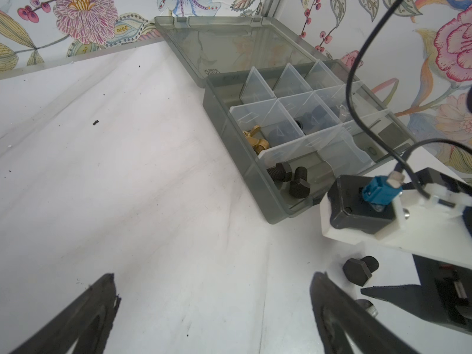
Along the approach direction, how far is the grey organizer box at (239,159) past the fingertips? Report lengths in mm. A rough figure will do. 166mm
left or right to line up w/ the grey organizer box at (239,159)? Right
